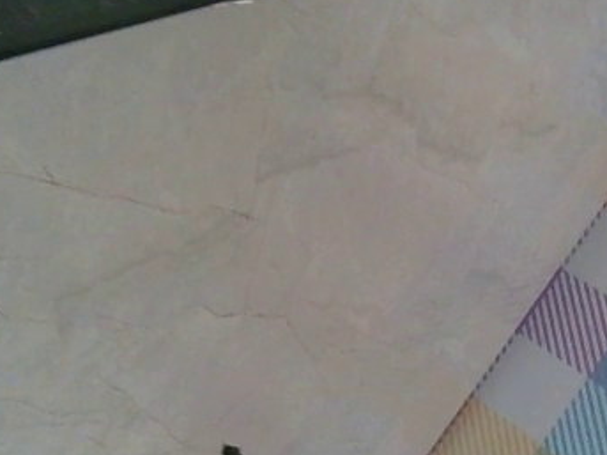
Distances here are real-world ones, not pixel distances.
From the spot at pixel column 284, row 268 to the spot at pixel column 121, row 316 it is 9 centimetres.
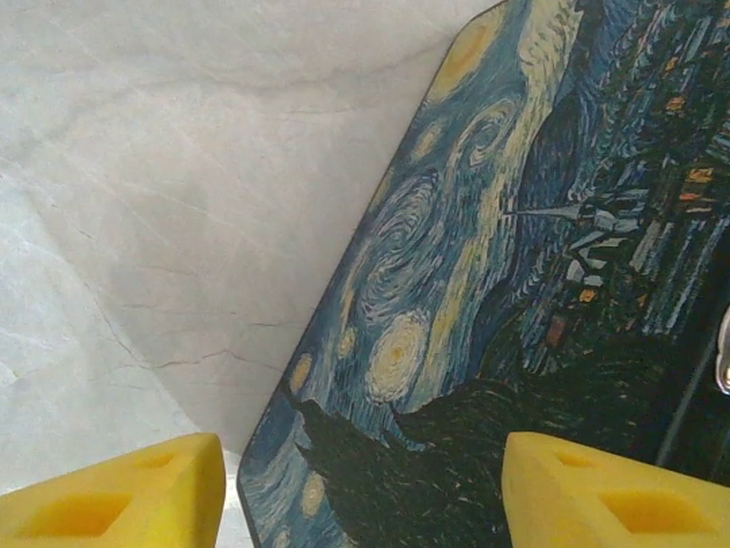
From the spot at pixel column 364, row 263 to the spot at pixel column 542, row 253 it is 10 centimetres.
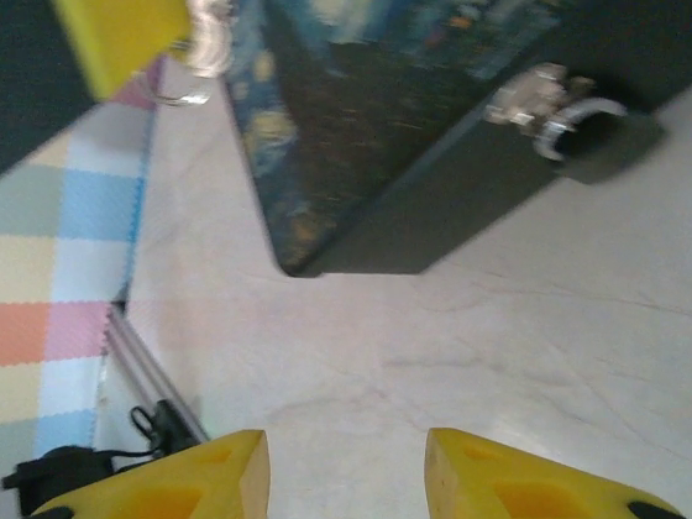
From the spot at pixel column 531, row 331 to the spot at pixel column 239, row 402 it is 27 centimetres.
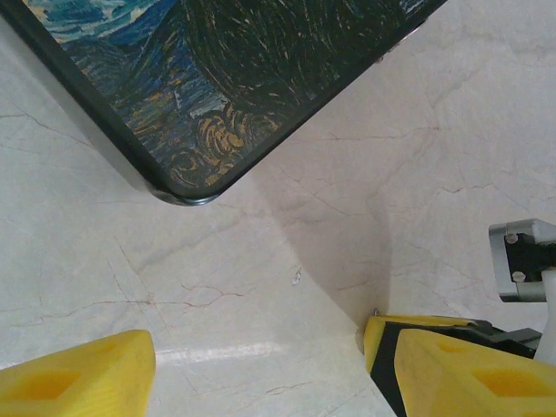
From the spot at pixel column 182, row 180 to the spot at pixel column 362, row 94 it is 17 centimetres.
